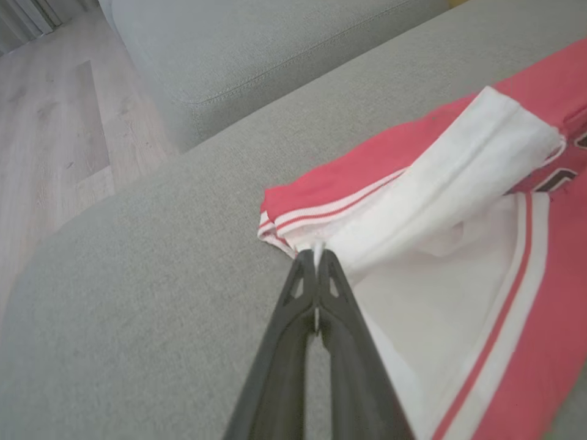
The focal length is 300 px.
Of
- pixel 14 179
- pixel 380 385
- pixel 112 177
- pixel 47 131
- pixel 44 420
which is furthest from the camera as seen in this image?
pixel 47 131

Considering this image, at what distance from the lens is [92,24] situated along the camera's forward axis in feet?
7.654

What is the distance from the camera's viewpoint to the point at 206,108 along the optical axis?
47.3 cm

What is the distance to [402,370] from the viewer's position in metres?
0.139

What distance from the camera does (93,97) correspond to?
1462 mm

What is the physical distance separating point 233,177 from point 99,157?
106.7 cm

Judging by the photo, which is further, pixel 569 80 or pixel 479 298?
pixel 569 80

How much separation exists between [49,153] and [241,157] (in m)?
1.340

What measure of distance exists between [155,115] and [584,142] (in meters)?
1.276

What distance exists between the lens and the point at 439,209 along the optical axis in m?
0.133

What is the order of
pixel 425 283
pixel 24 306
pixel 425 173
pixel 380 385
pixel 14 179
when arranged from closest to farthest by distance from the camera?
pixel 380 385
pixel 425 173
pixel 425 283
pixel 24 306
pixel 14 179

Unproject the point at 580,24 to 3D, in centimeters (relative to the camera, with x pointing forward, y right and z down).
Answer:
(26.7, 28.2, -19.4)

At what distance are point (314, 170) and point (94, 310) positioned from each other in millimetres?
201

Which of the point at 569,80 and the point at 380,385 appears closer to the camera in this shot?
the point at 380,385

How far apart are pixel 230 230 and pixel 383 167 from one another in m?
0.123

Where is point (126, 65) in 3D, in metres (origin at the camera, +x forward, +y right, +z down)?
(1.597, -0.849, -0.793)

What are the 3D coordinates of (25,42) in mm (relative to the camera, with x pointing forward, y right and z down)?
(2603, -2252, -1500)

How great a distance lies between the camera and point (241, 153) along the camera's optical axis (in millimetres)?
301

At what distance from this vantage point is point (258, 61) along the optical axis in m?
0.477

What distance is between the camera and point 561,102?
0.186 metres

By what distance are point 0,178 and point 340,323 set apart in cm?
165.7

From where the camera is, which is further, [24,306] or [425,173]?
[24,306]

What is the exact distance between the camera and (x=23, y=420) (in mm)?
202
